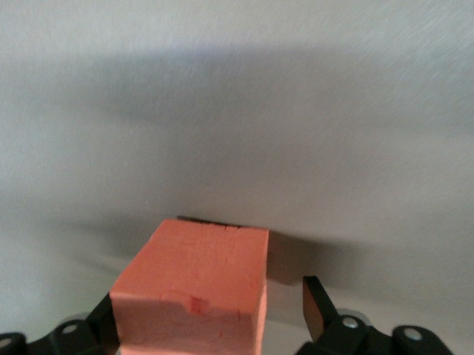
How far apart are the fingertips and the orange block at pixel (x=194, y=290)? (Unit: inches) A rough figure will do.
2 inches

